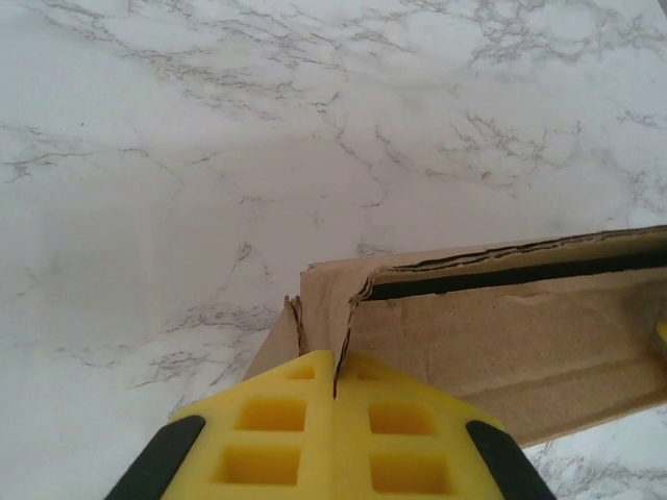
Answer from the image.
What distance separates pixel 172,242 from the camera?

Looks like 25.8 centimetres.

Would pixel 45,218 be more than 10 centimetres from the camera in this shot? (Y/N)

Y

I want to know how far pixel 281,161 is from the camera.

Approximately 30.1 centimetres.

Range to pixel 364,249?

Its depth is about 30.0 centimetres.

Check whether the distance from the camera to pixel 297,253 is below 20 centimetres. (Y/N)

N

